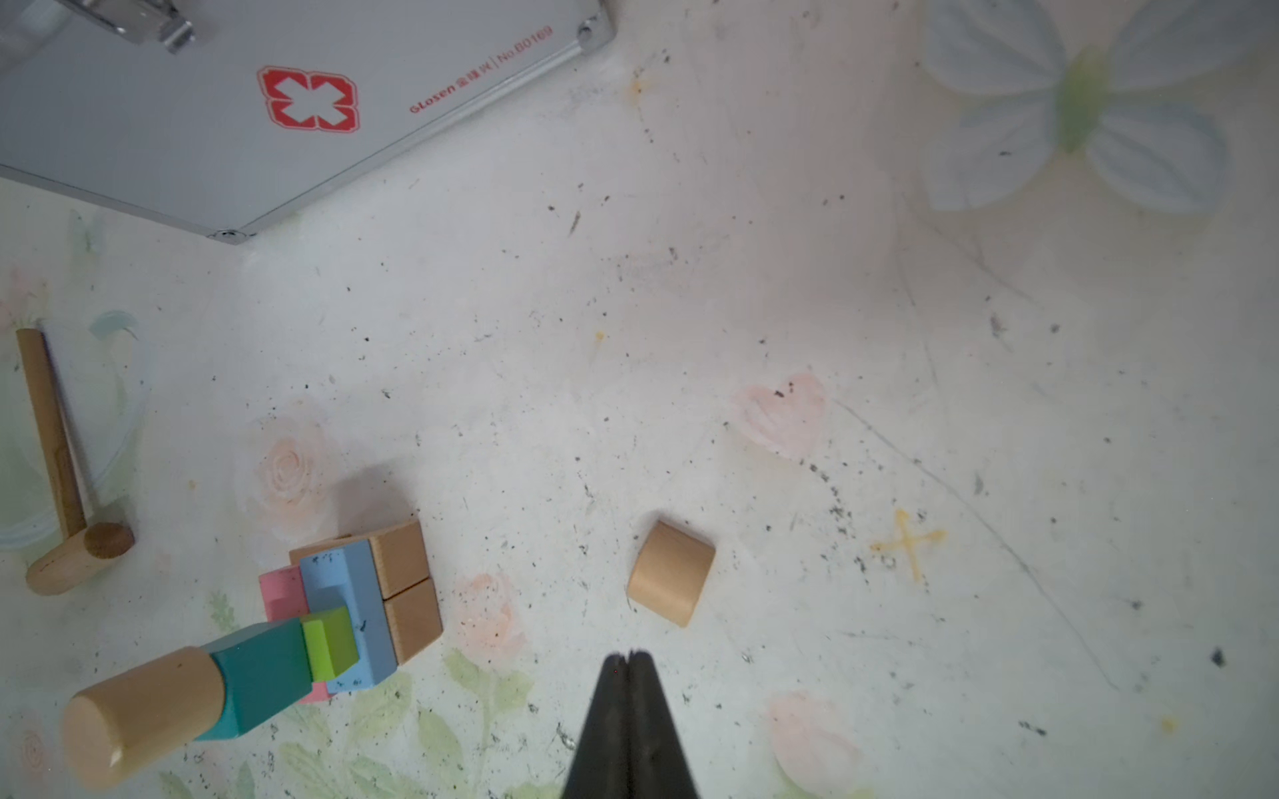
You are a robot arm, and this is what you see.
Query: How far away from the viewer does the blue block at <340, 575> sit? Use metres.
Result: The blue block at <340, 575> sits about 0.20 m away.
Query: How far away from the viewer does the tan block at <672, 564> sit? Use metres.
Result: The tan block at <672, 564> sits about 0.19 m away.
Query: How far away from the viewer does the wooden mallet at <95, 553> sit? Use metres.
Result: The wooden mallet at <95, 553> sits about 0.29 m away.
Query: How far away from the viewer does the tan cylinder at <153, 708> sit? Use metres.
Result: The tan cylinder at <153, 708> sits about 0.14 m away.
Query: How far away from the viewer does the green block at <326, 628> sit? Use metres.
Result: The green block at <326, 628> sits about 0.19 m away.
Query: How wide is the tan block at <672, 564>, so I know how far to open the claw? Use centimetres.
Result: Best guess: 3 cm.
